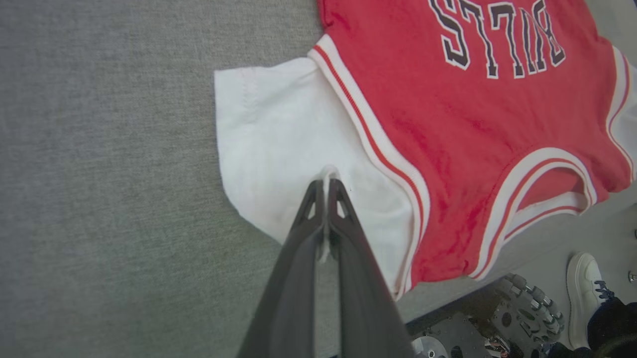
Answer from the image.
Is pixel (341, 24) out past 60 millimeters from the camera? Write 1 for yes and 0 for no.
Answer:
1
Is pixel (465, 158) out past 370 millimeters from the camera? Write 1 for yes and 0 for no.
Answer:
0
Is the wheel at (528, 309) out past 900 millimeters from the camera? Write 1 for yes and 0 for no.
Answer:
0
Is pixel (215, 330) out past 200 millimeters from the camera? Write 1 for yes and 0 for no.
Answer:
0
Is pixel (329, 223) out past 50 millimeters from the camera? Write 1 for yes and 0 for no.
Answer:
1
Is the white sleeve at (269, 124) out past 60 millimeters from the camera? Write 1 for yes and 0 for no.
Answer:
1
